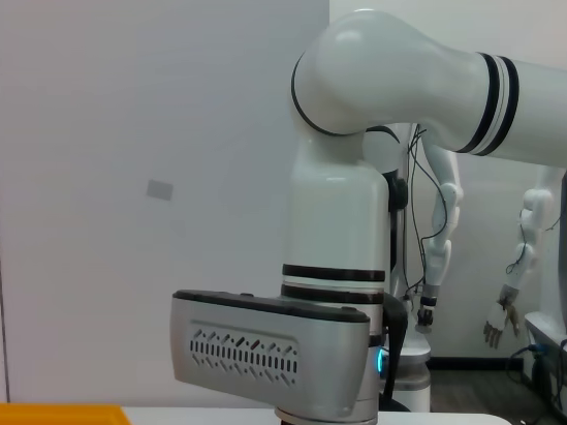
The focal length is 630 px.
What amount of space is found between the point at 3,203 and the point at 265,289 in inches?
12.86

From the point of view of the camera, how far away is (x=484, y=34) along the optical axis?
2.563 m

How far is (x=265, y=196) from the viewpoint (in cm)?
73.4

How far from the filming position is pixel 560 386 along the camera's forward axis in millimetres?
2445

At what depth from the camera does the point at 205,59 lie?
712 millimetres

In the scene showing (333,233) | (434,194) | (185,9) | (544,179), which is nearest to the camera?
(333,233)

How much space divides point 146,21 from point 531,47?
2.235 meters

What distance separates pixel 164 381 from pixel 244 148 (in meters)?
0.300

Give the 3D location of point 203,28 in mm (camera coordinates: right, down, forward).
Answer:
(-89, -207, 707)

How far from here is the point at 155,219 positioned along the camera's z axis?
0.741 meters

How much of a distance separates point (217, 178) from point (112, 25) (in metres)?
0.208

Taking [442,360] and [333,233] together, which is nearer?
[333,233]

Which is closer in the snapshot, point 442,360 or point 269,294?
point 269,294

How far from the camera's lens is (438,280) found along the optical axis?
2303 mm

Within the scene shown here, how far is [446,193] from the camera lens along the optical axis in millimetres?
2242

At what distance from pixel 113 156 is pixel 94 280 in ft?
0.498

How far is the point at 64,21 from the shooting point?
2.322 ft

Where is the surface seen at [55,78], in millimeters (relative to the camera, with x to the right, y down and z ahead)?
(-261, -154, 717)

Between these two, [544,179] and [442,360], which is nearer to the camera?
[544,179]

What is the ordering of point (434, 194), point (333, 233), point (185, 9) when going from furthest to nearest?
point (434, 194) > point (185, 9) > point (333, 233)

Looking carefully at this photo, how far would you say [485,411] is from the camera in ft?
8.370

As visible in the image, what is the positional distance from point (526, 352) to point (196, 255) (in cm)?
241.9

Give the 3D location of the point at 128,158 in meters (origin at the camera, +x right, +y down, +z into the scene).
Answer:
(-0.181, -0.063, 0.731)
